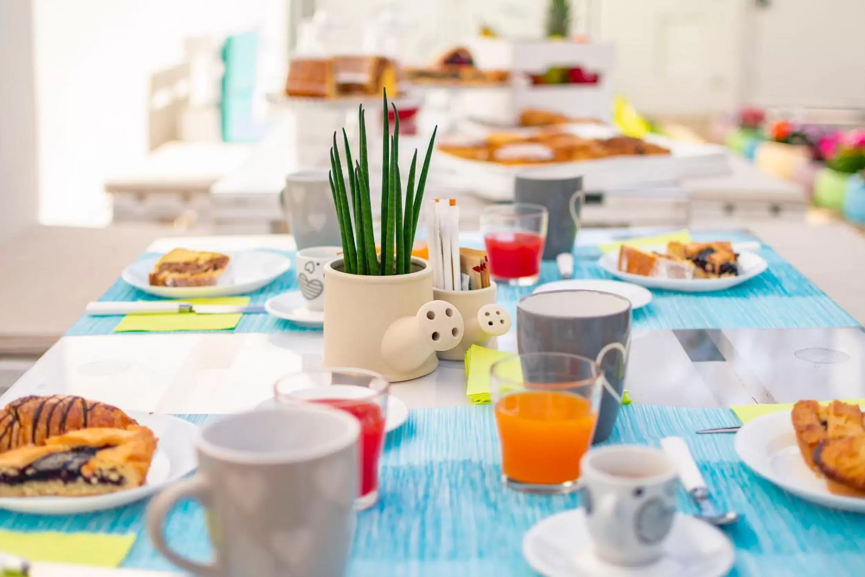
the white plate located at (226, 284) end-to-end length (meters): 0.20
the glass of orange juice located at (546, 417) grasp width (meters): 0.08
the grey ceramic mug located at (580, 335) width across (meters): 0.09
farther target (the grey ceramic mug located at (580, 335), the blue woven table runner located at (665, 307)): blue woven table runner
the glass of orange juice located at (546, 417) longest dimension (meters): 0.11
